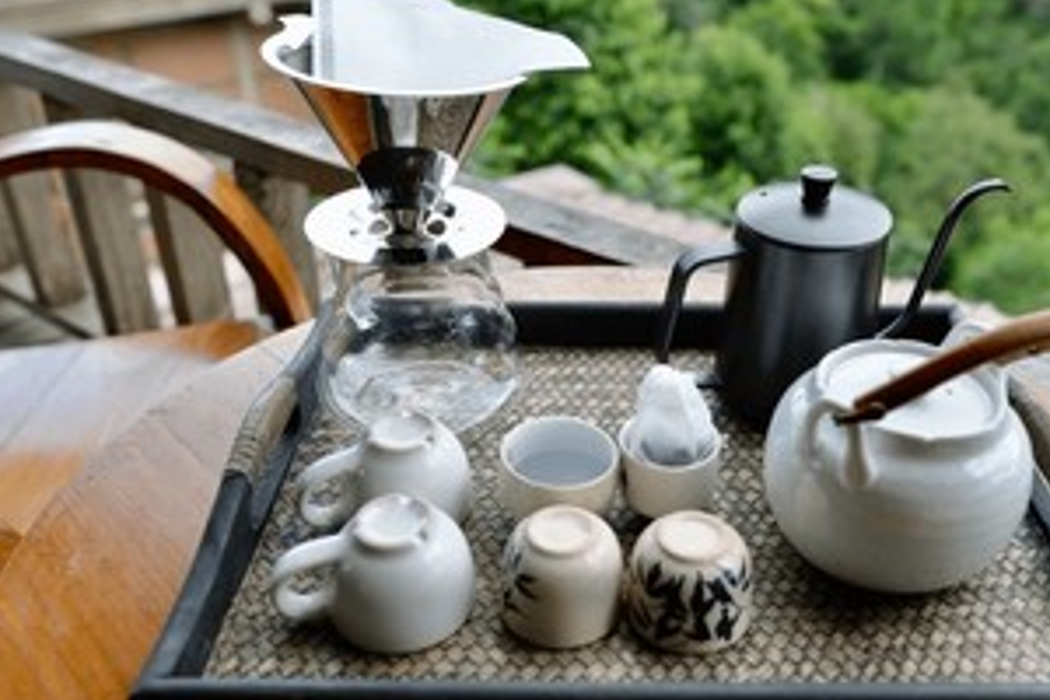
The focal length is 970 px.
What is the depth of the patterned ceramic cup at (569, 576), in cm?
62.0
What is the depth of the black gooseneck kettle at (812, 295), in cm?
77.3
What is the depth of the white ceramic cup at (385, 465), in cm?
68.0
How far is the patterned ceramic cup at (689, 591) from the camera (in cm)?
62.1
